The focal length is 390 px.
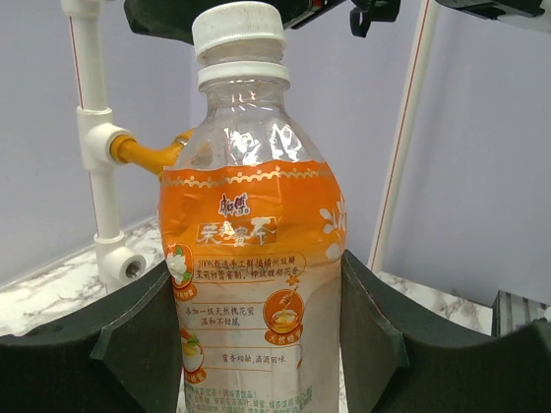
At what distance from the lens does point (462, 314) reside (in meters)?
0.669

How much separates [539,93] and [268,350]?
682 millimetres

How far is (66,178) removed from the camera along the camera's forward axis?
0.696 meters

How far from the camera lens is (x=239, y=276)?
10.5cm

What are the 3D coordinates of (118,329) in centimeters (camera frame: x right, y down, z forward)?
(-3.2, 2.5, 7.9)

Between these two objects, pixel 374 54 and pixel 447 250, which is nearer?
pixel 374 54

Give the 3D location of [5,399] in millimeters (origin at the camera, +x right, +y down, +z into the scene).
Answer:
(-37, 26, 52)

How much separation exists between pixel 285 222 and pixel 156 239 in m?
0.752

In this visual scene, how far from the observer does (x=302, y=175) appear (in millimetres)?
110

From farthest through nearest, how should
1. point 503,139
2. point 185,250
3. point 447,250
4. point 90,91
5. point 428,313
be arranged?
point 447,250
point 503,139
point 90,91
point 185,250
point 428,313

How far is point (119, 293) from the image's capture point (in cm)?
10.1

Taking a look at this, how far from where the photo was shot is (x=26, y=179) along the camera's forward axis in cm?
63.2

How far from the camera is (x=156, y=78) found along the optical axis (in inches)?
32.14

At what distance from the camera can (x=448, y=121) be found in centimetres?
67.3

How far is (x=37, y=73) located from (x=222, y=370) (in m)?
0.659

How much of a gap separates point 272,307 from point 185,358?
0.034 metres

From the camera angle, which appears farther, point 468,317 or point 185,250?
point 468,317

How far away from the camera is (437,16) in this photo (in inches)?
19.90

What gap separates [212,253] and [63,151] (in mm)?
681

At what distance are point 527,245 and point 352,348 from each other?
0.717m

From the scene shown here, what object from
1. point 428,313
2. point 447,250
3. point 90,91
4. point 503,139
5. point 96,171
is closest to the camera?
point 428,313

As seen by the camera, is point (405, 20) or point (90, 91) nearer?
point (90, 91)

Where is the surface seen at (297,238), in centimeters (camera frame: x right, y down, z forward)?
(0.6, 0.9, 10.5)
